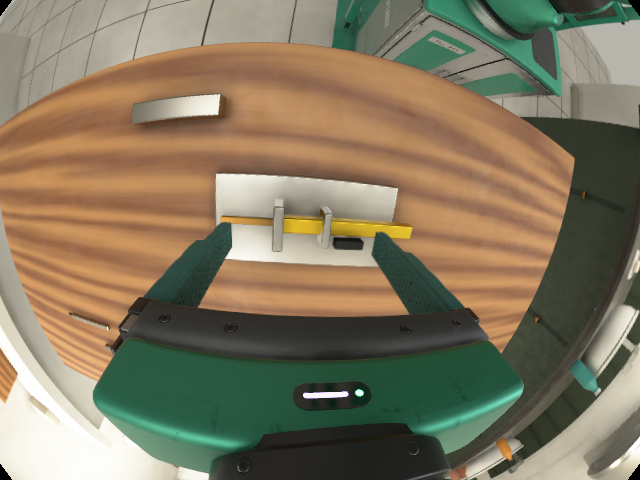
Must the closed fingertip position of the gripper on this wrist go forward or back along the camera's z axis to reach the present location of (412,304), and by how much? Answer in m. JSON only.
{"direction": "back", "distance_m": 0.073}

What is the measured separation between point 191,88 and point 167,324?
250 millimetres

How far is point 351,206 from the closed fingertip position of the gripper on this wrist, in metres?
0.074

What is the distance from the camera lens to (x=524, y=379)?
841 millimetres

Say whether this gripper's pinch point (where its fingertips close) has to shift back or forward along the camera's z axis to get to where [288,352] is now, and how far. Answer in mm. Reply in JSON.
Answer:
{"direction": "back", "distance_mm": 147}

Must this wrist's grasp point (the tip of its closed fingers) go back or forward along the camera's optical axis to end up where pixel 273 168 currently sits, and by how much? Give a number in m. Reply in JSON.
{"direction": "forward", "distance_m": 0.031}

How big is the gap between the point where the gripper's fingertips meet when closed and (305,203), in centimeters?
5.3

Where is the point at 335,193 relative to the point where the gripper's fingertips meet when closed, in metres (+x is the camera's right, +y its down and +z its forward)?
(0.031, -0.048, 0.036)

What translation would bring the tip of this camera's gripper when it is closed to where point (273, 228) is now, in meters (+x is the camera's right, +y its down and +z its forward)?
(-0.028, -0.010, 0.001)

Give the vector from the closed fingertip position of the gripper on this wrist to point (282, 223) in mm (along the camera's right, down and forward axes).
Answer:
(-19, -14, 1)

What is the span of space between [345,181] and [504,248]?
1.008 feet

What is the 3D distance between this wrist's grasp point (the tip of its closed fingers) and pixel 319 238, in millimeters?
32

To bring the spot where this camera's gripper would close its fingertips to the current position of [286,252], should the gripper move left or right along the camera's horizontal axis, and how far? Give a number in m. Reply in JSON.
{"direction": "left", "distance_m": 0.023}

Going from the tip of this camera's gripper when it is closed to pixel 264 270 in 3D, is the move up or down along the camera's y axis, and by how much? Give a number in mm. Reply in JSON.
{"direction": "down", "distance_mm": 38}

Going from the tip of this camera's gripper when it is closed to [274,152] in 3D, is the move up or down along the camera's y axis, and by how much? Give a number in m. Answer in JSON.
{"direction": "up", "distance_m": 0.091}

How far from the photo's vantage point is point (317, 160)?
240 millimetres

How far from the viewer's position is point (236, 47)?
18.2 centimetres

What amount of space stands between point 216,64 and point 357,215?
23.3 centimetres

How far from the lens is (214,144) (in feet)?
0.724

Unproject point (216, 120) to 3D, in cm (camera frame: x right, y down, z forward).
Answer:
(-11.0, -12.7, 21.1)
